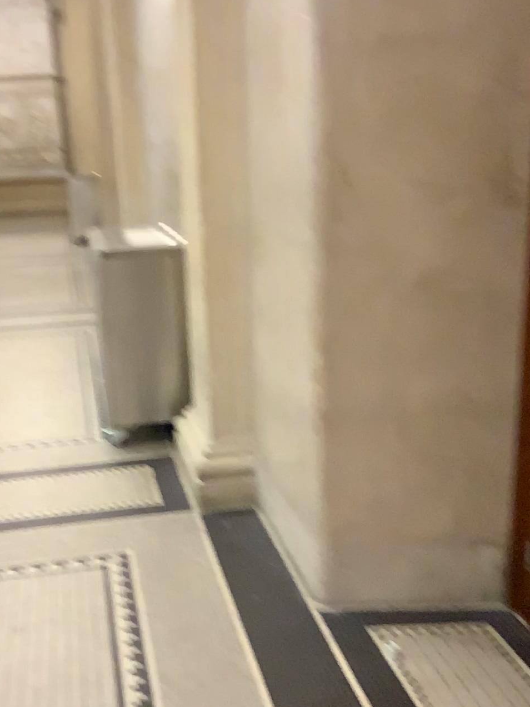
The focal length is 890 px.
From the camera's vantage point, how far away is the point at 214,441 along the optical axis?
386 centimetres

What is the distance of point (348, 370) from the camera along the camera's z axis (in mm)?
2723

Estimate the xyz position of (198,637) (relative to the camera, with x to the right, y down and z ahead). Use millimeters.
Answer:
(-210, 896, 2754)

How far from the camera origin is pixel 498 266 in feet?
8.71

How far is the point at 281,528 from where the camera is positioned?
3.32 meters

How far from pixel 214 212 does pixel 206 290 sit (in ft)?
1.16

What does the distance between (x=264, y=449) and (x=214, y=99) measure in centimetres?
141

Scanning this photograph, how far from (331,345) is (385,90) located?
0.73 metres

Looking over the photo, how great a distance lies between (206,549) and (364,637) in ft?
2.75

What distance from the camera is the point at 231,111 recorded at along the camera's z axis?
11.4ft

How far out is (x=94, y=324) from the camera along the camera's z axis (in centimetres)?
436

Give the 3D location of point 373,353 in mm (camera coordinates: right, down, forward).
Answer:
(327, 2, 2714)

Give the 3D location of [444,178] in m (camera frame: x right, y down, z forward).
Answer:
(0.51, -0.50, 2.60)

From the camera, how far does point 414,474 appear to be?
2814 millimetres

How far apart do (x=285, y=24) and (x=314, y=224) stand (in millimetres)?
634

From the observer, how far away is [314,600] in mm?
2948

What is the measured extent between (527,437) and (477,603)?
0.61 m

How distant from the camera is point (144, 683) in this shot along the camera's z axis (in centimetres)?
251
